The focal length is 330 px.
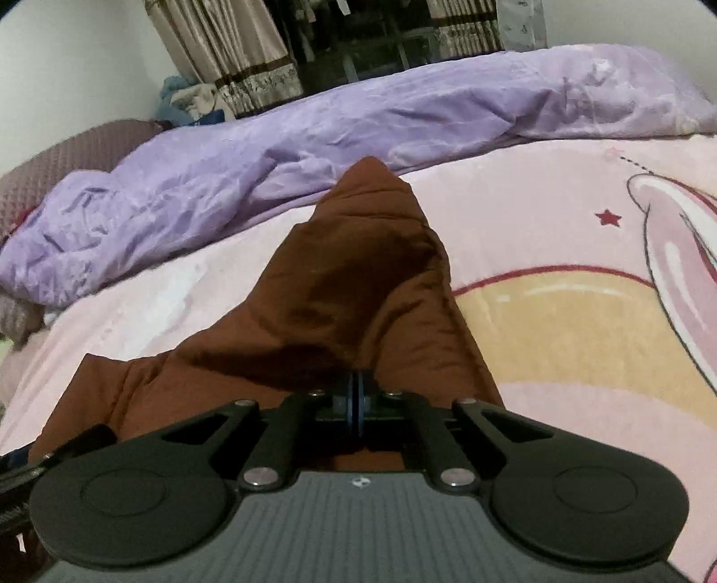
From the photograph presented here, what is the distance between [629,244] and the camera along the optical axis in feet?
0.635

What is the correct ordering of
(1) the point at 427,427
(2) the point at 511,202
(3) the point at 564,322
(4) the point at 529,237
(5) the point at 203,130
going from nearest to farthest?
(1) the point at 427,427, (3) the point at 564,322, (4) the point at 529,237, (2) the point at 511,202, (5) the point at 203,130

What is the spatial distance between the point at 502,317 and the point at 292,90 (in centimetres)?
222.9

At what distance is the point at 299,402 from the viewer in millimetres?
91

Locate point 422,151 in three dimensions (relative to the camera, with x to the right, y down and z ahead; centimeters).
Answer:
(7.1, -18.6, 38.2)

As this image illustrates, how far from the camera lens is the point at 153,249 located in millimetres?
411

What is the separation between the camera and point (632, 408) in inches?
4.63

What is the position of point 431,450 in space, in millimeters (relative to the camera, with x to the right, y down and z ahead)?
(14, 32, 66)

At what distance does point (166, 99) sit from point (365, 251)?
100.36 inches

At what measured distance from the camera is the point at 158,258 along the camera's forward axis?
1.378 feet

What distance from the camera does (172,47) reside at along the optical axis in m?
1.628

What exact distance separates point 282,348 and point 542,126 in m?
0.423

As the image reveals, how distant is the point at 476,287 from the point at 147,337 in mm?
313

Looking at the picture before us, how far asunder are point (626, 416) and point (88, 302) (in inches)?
26.83

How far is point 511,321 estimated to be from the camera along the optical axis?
0.183m

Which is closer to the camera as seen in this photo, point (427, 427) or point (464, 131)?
point (427, 427)

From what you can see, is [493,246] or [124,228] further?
[124,228]

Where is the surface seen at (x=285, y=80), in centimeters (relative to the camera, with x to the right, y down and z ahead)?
(-52.1, -144.0, 179.1)

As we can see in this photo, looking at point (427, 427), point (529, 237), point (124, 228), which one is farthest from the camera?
point (124, 228)

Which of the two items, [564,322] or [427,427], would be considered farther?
[564,322]

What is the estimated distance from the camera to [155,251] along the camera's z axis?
0.413 m

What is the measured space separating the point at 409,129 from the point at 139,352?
1.357ft

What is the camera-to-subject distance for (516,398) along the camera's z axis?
0.485 ft
